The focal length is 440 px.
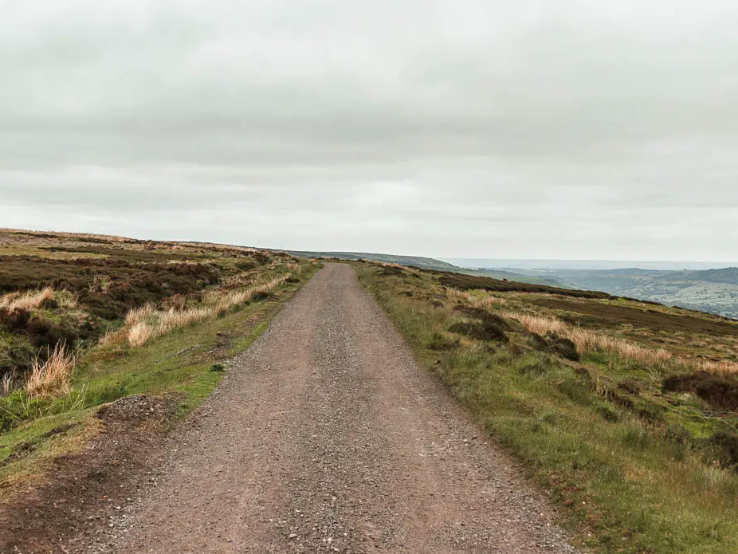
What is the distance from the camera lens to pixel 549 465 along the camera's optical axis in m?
7.45

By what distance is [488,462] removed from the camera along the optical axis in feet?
25.5

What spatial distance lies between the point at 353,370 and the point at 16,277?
946 inches

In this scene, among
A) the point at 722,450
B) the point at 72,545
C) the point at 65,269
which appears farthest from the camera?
the point at 65,269

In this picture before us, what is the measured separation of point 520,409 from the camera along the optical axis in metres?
10.2

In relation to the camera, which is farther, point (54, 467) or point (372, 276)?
point (372, 276)

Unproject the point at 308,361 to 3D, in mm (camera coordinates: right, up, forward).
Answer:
(-1959, -2753, 14268)

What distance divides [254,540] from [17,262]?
3932 cm

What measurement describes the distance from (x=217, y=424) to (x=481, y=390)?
6384 mm

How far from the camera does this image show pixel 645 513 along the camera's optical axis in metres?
5.95

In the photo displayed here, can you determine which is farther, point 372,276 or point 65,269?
point 372,276

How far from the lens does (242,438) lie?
27.6 feet

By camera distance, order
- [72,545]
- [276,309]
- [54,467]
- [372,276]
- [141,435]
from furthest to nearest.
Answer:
1. [372,276]
2. [276,309]
3. [141,435]
4. [54,467]
5. [72,545]

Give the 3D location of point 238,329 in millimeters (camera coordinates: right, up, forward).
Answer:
(-5606, -2277, 18836)

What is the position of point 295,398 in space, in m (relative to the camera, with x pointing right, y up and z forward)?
(-1.81, -2.97, 10.75)

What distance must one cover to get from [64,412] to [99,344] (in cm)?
857

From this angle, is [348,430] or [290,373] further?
[290,373]

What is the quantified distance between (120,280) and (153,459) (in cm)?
2601

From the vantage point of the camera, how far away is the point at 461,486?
6.91 metres

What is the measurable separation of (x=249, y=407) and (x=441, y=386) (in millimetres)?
5164

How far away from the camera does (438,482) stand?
276 inches

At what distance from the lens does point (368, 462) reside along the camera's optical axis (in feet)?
24.8

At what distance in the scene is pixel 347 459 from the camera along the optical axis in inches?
301
